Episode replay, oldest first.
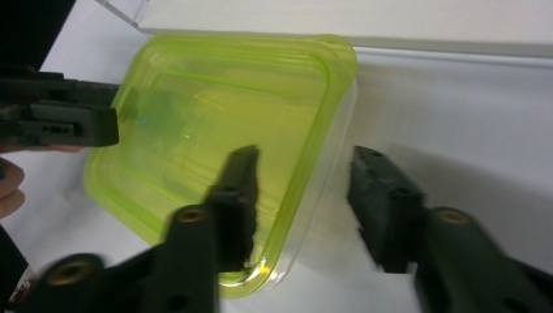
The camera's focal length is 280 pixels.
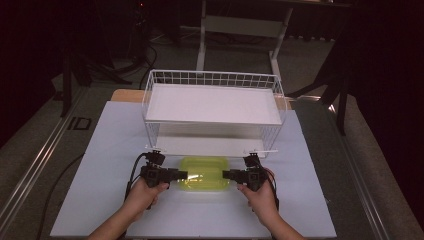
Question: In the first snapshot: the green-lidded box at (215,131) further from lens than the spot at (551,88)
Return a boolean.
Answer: true

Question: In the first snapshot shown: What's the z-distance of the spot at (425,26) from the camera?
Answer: 134 millimeters

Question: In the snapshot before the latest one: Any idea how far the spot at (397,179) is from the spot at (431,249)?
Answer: 20 millimeters

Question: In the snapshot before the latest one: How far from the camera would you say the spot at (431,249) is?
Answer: 64 millimeters

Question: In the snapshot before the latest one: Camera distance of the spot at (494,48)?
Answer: 121 millimeters

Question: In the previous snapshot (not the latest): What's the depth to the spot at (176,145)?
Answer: 198 millimeters

